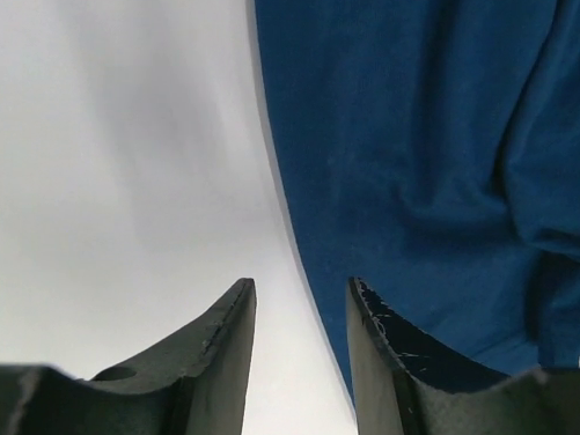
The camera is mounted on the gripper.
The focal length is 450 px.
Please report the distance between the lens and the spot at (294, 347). 8.3 in
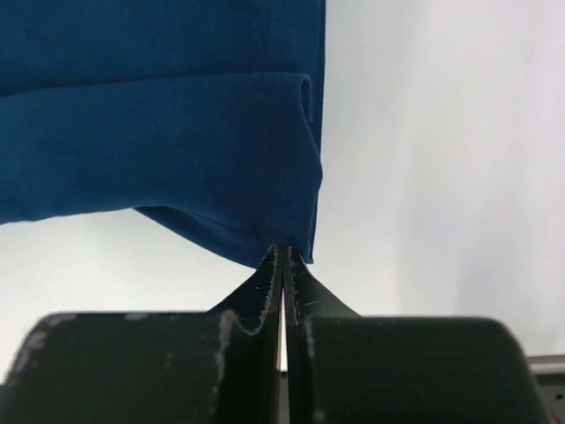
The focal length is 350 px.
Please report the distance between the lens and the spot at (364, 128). 8.5 in
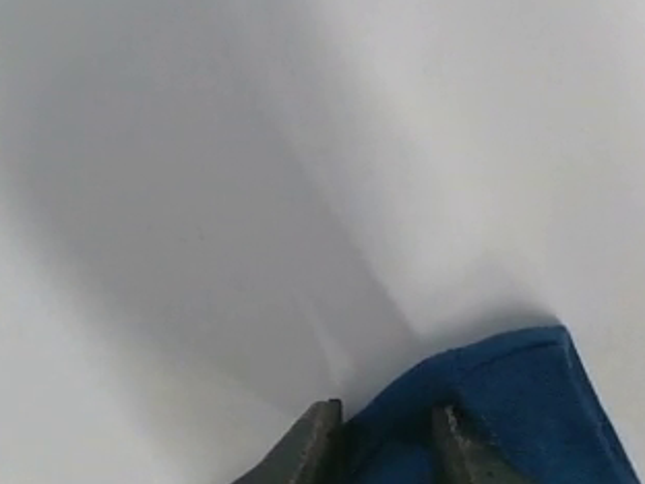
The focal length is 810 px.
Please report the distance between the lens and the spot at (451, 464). 4.2 in
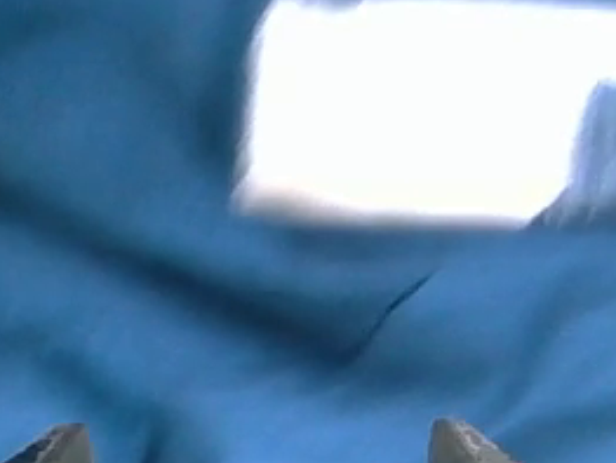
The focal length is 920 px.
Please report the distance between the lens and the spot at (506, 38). 9.5 in
